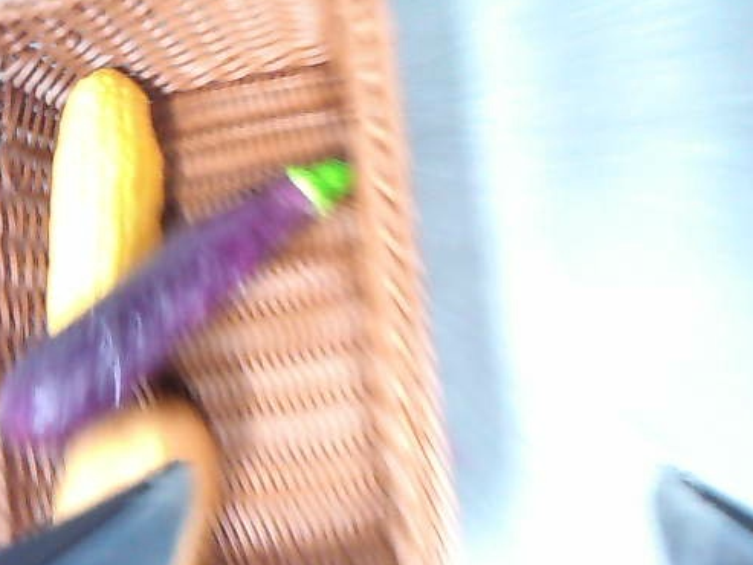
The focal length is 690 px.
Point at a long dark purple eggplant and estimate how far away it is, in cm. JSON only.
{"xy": [78, 374], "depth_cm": 24.9}
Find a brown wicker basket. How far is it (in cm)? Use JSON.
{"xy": [265, 74], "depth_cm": 31.1}
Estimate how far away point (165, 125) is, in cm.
31.9
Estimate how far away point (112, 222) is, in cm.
28.0
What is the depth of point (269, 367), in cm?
31.9
